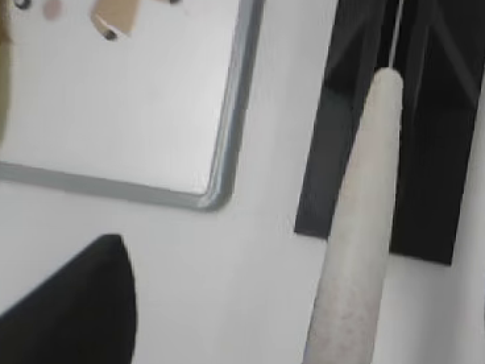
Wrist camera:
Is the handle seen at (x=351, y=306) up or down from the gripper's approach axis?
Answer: Down
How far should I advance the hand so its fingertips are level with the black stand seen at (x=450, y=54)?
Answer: 0.148m
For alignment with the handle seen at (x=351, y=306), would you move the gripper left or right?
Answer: Right
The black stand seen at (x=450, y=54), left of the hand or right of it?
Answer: Right
